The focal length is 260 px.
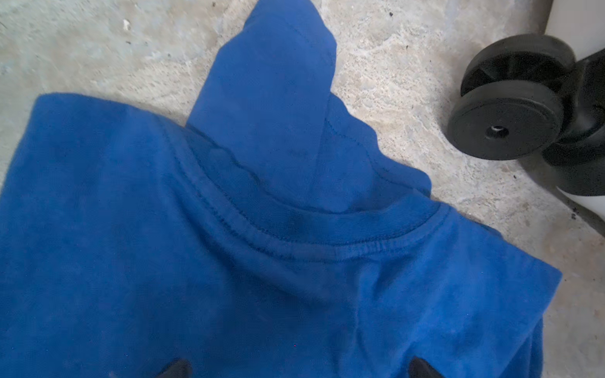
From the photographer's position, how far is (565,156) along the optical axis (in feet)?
0.585

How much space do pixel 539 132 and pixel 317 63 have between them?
0.139m

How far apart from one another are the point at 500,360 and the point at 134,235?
8.71 inches

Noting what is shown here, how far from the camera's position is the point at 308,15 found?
0.549 ft

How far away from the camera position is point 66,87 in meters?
0.126

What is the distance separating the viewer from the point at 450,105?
19.9cm

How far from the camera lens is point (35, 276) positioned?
105mm

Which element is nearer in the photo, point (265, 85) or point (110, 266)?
point (110, 266)

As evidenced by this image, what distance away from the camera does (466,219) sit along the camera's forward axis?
174mm

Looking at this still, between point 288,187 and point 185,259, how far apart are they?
0.205 feet

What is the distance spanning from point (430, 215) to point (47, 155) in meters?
0.201

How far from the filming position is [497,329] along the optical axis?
160 millimetres

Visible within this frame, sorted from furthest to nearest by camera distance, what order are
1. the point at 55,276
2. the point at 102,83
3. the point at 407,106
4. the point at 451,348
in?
the point at 407,106
the point at 451,348
the point at 102,83
the point at 55,276

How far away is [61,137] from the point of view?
0.390 ft

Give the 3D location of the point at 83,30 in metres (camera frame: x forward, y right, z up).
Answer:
(0.132, -0.105, 0.070)

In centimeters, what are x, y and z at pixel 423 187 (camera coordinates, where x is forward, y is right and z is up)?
(17.9, 8.2, 0.0)

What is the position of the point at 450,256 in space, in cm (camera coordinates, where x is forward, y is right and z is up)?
(16.2, 9.3, -4.0)

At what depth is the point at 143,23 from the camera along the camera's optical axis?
14.1 cm

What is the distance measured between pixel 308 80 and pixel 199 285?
122 mm

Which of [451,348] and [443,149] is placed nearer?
[451,348]

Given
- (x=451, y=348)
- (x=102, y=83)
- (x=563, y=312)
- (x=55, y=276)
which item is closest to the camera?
(x=55, y=276)

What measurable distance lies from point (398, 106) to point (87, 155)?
180 millimetres
